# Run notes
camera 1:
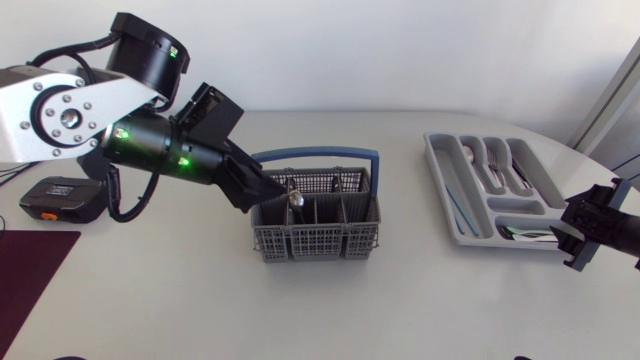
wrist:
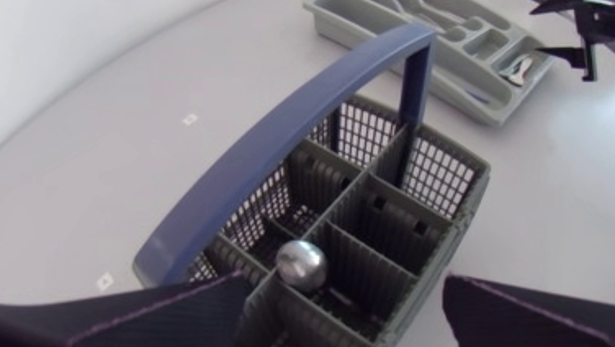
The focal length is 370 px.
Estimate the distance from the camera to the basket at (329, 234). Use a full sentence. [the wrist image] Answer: The basket at (329, 234) sits 244 mm from the camera.
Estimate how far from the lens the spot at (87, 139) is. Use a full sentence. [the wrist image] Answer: The spot at (87, 139) appears at a camera distance of 460 mm.
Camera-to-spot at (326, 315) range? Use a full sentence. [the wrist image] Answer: The spot at (326, 315) has a depth from the camera of 200 mm.
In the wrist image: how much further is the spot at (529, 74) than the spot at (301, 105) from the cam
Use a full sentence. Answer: The front-to-back separation from the spot at (301, 105) back to the spot at (529, 74) is 368 mm.
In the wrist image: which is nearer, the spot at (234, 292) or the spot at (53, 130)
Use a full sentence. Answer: Between the spot at (234, 292) and the spot at (53, 130), the lens is nearest to the spot at (234, 292).
